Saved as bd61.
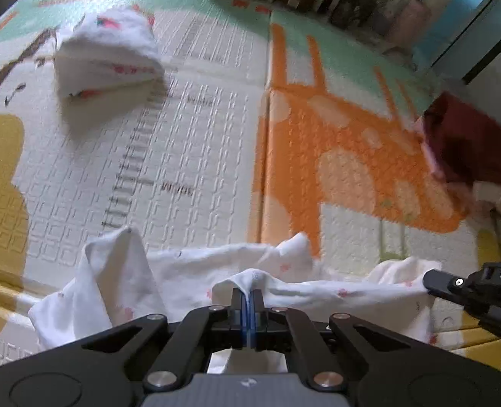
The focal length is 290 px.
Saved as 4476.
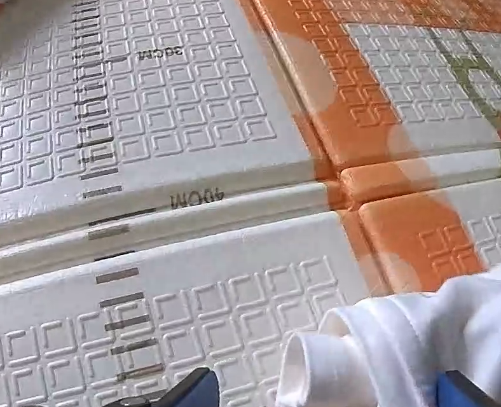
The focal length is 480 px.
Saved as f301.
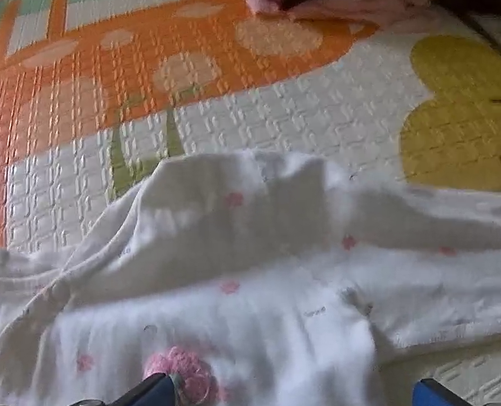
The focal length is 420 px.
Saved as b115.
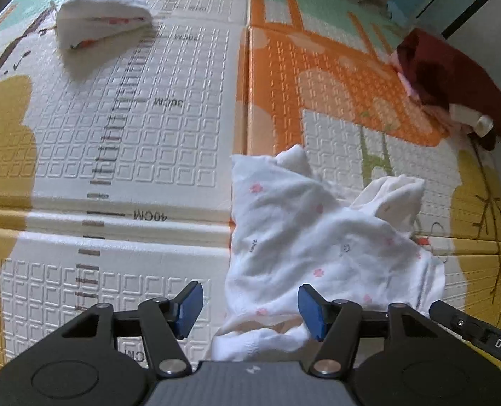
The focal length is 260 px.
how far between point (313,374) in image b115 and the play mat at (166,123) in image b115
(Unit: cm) 22.6 cm
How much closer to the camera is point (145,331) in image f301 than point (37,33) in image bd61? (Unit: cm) 14.2 cm
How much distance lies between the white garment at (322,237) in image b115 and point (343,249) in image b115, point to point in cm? 2.1 cm
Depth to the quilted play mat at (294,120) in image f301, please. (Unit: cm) 26.5 cm
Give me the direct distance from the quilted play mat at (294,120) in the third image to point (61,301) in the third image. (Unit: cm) 17.3 cm
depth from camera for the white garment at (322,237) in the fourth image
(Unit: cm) 19.3 cm
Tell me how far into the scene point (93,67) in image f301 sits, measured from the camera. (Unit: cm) 31.5 cm
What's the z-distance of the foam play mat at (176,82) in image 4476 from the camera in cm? 27.7 cm
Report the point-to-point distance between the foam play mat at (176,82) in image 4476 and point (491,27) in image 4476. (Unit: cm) 29.9 cm
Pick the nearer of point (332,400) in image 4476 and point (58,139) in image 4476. point (332,400) in image 4476
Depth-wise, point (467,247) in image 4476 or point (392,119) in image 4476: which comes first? point (467,247) in image 4476
